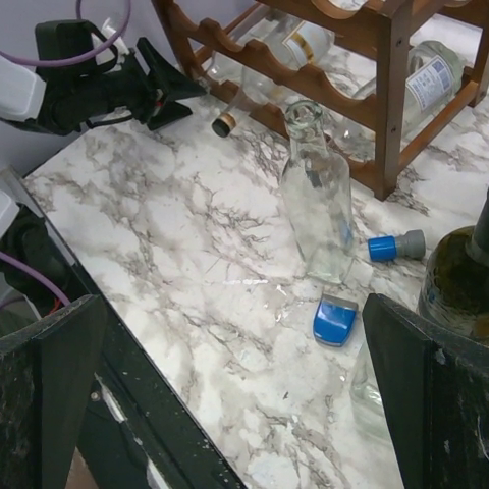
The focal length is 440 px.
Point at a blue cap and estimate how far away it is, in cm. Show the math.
Pixel: (390, 248)
Edges: (368, 246), (425, 244)
Apparent span = sqrt((425 - 368)**2 + (246 - 244)**2) = 57 px
True span ~ 6.5 cm
Distance from the camera = focal length * true span / apparent span = 440 * 6.5 / 57 = 50.2 cm
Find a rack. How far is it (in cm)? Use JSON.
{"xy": [387, 61], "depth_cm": 39.9}
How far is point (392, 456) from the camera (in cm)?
43.8
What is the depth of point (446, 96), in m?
0.59
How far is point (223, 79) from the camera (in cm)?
72.9
